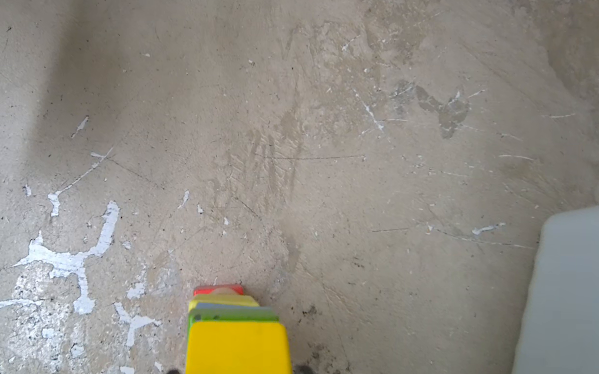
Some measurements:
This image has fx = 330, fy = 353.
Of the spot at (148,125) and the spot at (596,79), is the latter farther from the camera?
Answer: yep
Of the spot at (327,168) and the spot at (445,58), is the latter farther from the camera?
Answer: yep
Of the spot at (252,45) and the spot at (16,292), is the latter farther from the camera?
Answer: nope
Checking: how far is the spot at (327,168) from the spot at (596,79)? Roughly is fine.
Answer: 228 mm
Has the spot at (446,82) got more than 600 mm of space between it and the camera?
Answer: nope
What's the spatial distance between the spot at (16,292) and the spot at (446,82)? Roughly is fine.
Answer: 339 mm
